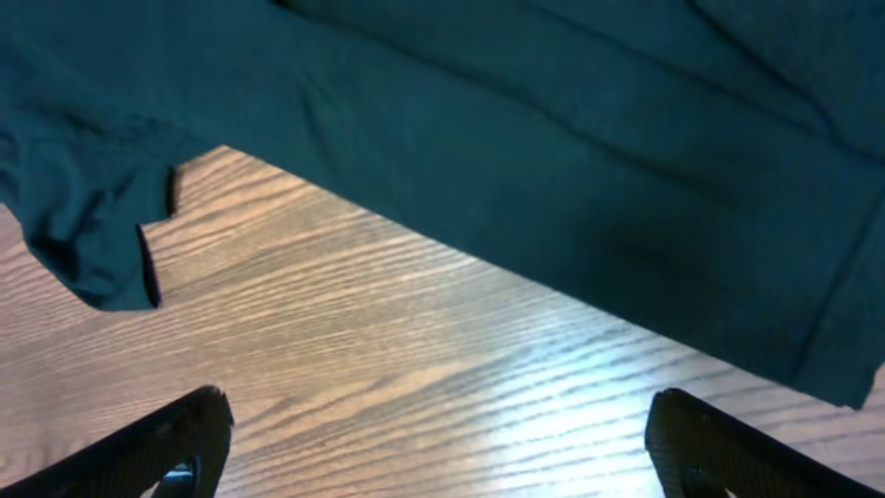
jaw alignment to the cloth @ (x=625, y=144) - right 78 mm; up 32 mm
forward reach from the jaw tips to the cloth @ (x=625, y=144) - 118 mm
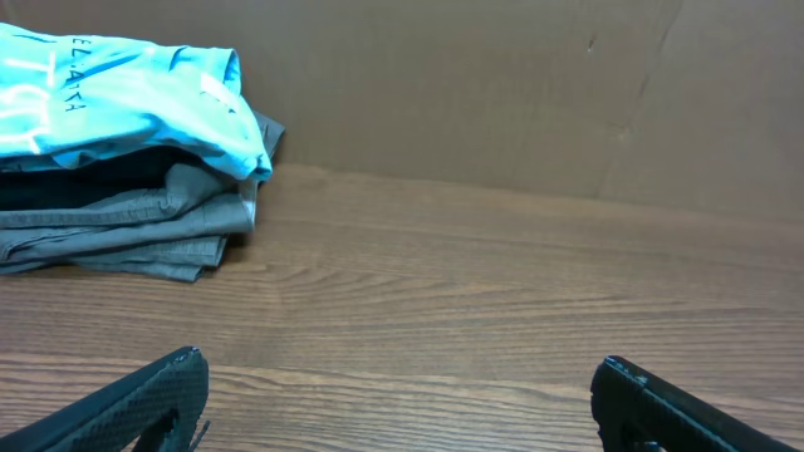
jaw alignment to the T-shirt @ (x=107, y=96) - left 244 mm; up 22 mm
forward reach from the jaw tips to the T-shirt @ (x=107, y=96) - 275 mm
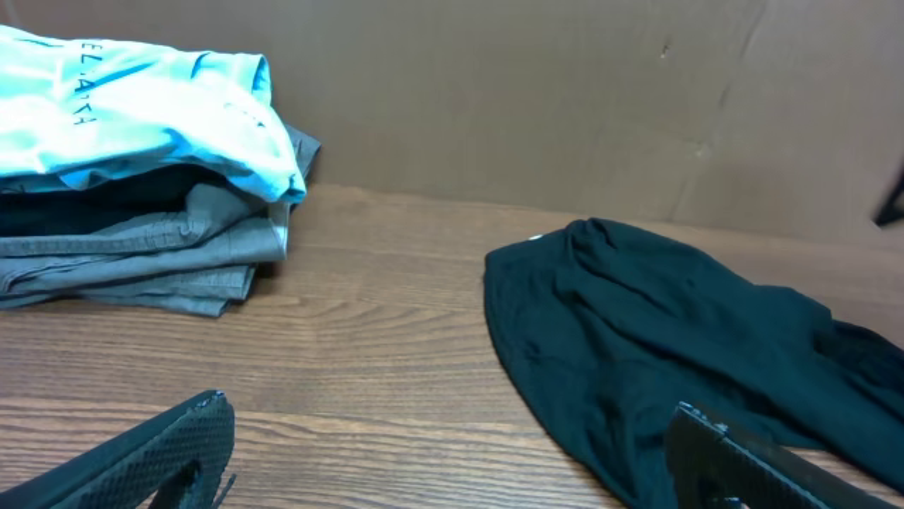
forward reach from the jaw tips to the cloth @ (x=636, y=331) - 251 mm
